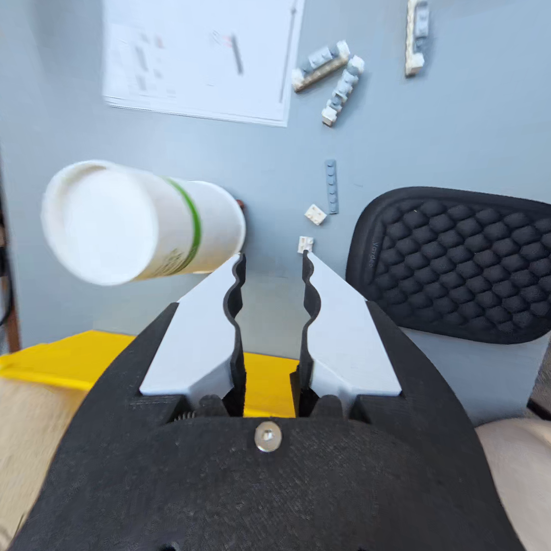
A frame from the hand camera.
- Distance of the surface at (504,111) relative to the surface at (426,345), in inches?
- 8.4in
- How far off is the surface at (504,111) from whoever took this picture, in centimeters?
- 19.0cm
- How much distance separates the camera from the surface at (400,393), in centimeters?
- 6.2cm
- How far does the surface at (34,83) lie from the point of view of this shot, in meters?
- 0.231m
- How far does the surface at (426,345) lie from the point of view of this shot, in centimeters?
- 23.3cm
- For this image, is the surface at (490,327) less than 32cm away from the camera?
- yep
